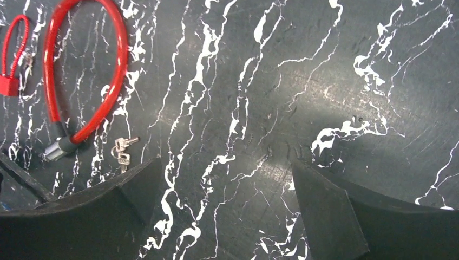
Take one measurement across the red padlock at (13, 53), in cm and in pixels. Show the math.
Actual size ≈ 13.7 cm
Endpoints: (6, 95), (20, 15)
Size in pixels = √((20 − 6)² + (95 − 15)²) = 81 px
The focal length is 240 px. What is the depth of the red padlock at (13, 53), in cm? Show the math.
Distance = focal length × actual size ÷ size in pixels = 240 × 13.7 ÷ 81 = 40.6 cm
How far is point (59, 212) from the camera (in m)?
0.064
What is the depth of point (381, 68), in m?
0.196
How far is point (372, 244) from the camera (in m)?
0.067
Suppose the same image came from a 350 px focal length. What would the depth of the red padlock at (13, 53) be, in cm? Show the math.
Distance = focal length × actual size ÷ size in pixels = 350 × 13.7 ÷ 81 = 59.2 cm
